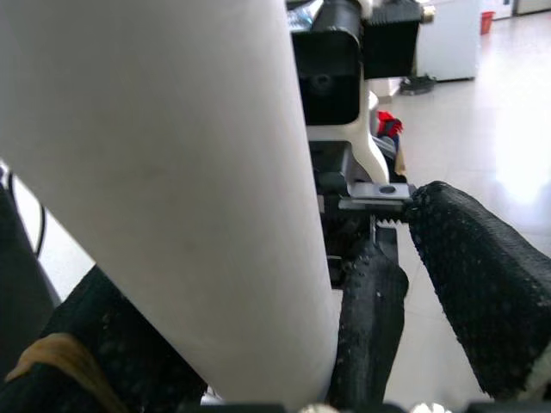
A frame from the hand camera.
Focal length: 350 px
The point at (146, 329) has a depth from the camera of 2.5 inches.
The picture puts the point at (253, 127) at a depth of 1.9 inches.
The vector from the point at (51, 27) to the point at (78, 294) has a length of 2.1 inches.
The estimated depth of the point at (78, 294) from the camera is 2.6 inches.
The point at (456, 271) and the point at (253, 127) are 2.1 inches apart.
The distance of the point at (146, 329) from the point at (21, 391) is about 0.8 inches.
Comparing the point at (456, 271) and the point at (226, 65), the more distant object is the point at (456, 271).
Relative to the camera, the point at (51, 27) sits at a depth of 1.2 inches.
